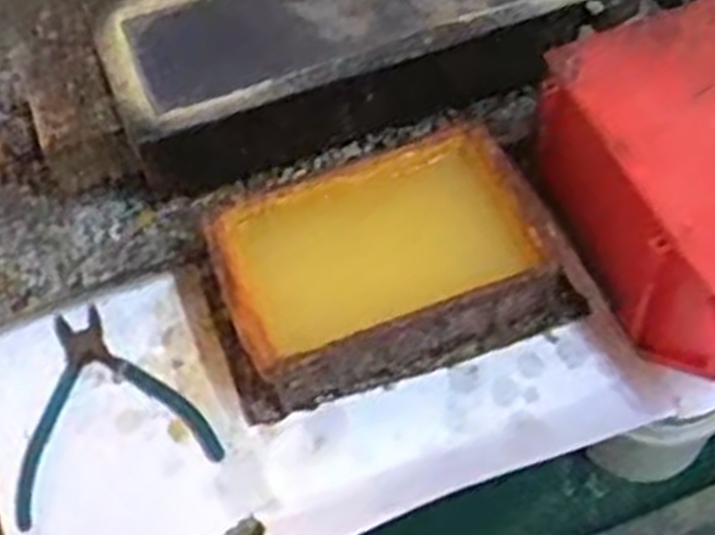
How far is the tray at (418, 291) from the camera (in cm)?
68.5
